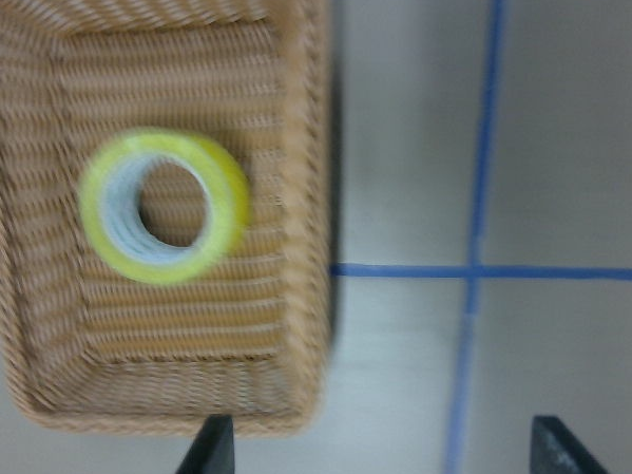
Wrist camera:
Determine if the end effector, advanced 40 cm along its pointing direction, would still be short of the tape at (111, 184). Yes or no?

no

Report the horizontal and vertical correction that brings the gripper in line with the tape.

left by 17.5 cm; up by 8.4 cm

